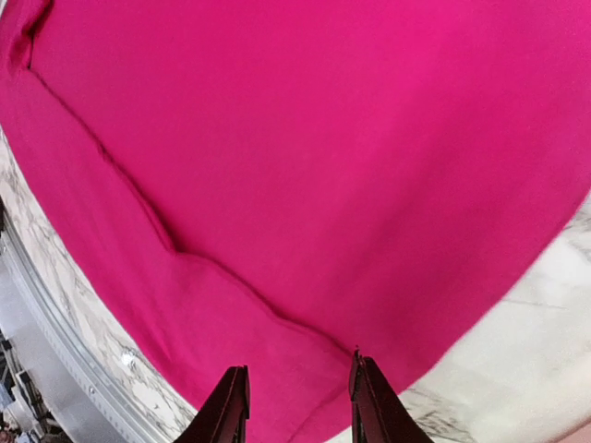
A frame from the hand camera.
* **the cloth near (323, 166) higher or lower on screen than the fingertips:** higher
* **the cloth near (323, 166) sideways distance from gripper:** right by 13 mm
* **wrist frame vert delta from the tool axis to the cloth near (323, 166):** up by 52 mm
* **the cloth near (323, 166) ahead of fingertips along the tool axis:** 60 mm
